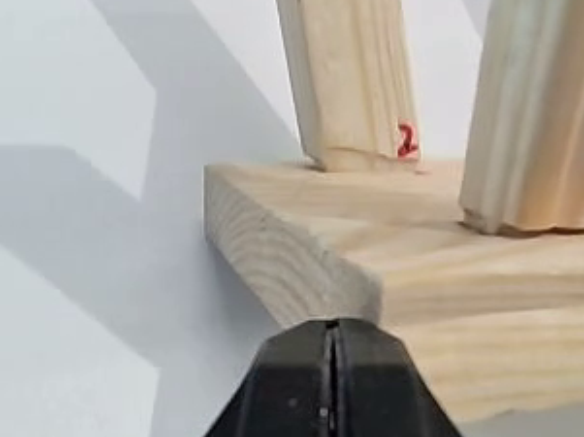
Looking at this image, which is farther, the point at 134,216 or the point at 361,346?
the point at 134,216

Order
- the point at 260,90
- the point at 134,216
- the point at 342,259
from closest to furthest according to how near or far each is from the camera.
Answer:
the point at 342,259
the point at 134,216
the point at 260,90

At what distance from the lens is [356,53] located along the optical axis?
185 mm

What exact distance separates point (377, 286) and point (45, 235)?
0.464 feet

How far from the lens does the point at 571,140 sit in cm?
11.9

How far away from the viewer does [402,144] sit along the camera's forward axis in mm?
194

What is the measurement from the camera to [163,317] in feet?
0.629

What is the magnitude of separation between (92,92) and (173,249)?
3.01 inches

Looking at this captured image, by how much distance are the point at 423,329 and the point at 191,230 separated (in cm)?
13.4

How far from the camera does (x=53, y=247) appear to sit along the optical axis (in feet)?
0.652

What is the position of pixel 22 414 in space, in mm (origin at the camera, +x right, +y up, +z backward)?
(-75, -54, -162)

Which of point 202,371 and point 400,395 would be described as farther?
point 202,371

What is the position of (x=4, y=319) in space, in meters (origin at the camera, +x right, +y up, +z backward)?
(-0.085, -0.030, -0.179)

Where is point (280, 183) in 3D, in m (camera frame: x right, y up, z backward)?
(-0.003, 0.010, -0.178)

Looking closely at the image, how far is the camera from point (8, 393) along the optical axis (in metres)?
0.165

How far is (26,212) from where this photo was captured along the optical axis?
205 millimetres

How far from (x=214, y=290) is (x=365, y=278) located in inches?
4.42

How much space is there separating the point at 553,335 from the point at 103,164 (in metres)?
0.173

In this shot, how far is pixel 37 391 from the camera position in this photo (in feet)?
0.549

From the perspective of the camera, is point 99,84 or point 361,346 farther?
point 99,84

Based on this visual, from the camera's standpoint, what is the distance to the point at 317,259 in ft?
0.377

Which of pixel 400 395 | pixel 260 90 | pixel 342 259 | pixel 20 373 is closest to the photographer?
pixel 400 395
